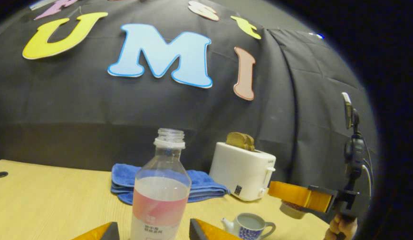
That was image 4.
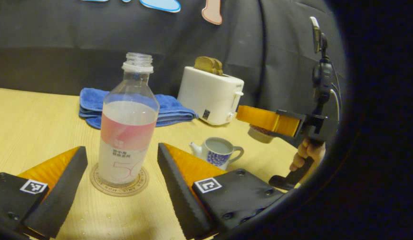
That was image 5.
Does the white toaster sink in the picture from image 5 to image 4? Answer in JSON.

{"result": "yes"}

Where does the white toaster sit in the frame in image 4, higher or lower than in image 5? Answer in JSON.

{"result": "lower"}

